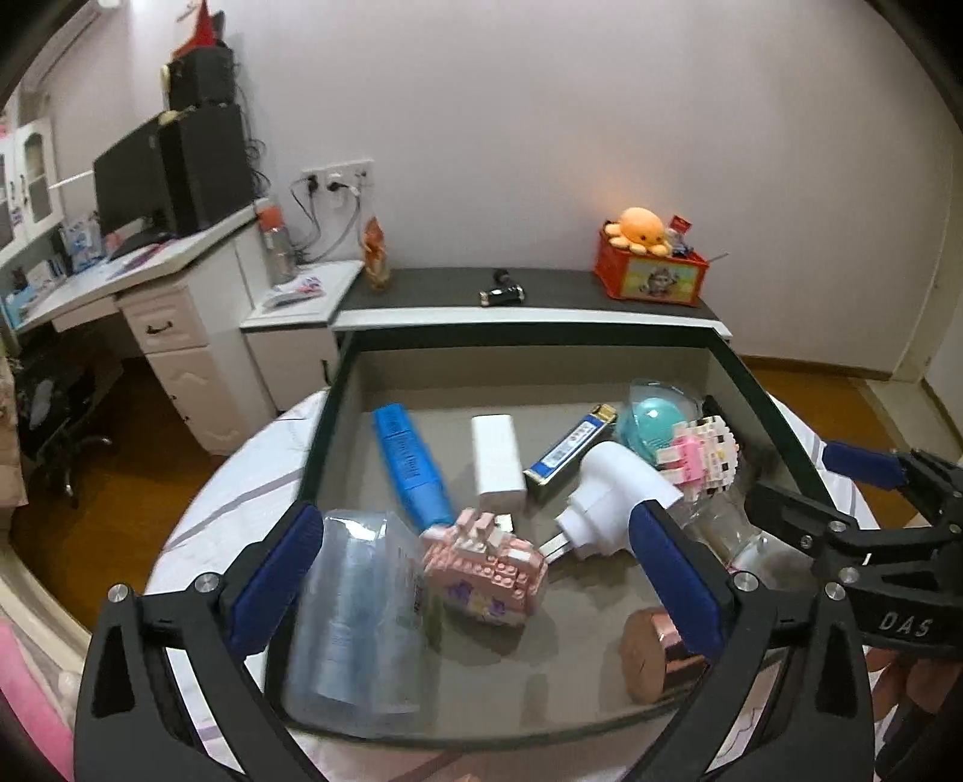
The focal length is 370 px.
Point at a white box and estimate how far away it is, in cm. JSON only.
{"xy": [496, 458], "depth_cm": 18.2}
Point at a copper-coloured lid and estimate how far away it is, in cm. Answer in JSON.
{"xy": [653, 652], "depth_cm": 10.8}
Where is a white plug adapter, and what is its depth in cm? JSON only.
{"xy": [608, 492], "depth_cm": 16.2}
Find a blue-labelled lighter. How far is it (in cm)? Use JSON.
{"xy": [568, 451], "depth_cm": 20.8}
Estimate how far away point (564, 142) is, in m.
0.925
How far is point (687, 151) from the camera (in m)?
0.885
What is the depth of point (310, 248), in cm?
114.7
